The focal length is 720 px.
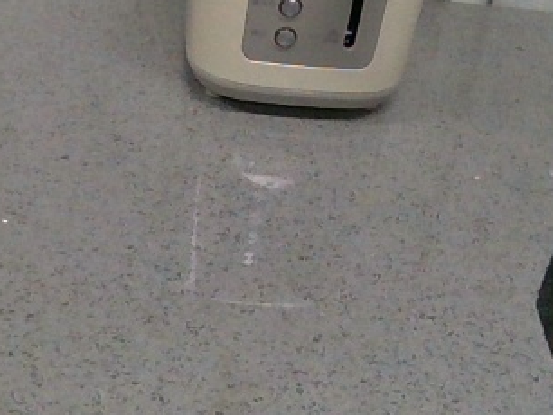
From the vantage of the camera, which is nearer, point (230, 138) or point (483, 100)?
point (230, 138)

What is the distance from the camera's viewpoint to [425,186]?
1.496 feet

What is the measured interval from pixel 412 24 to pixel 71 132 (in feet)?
0.753

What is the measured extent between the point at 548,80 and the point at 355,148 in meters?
0.215

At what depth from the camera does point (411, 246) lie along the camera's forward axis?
0.410 m

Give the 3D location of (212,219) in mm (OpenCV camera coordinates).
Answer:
(-36, 6, 402)

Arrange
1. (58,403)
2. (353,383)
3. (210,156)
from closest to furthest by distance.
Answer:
(58,403) → (353,383) → (210,156)

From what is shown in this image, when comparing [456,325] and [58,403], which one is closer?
[58,403]

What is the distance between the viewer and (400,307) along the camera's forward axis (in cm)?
37.1

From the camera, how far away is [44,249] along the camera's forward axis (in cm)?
36.2

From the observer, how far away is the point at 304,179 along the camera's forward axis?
44.4cm

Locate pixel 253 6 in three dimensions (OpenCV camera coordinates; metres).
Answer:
(-0.014, -0.124, 0.437)

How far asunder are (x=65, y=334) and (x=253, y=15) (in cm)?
22.8

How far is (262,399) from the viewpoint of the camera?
31.5cm

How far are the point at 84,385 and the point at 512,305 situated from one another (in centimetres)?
21.5

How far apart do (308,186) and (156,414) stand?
0.182 m

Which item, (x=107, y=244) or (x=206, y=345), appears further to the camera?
(x=107, y=244)

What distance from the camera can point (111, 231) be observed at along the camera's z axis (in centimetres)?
38.1

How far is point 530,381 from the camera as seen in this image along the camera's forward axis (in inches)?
13.72

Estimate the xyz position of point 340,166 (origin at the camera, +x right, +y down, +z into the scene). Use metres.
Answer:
(0.039, -0.026, 0.460)

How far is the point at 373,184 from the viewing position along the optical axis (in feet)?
1.475

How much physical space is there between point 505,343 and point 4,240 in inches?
9.85

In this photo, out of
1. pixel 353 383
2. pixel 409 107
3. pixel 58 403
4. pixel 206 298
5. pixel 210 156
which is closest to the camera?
pixel 58 403
